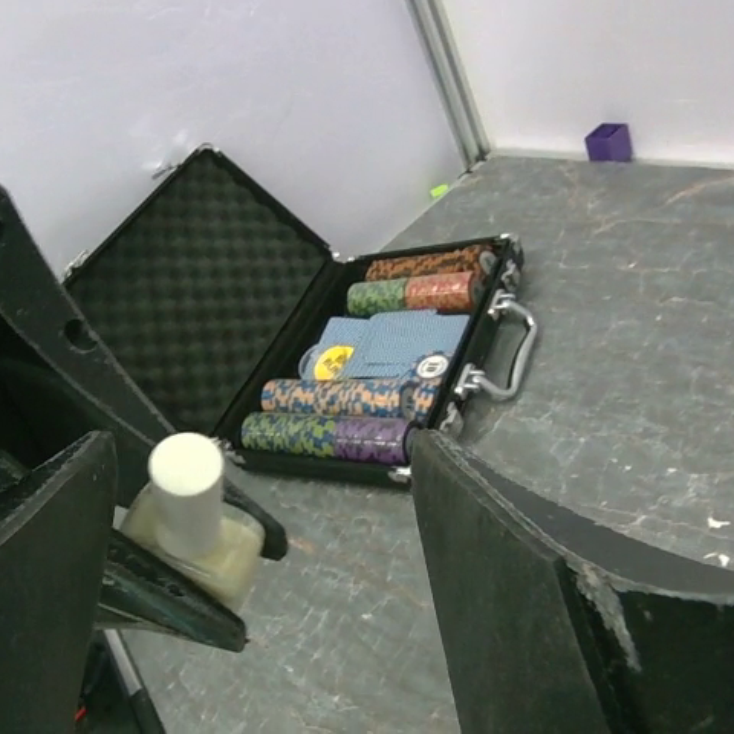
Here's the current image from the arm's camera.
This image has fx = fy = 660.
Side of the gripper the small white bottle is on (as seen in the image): left
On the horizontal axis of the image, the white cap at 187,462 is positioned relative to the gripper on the left.
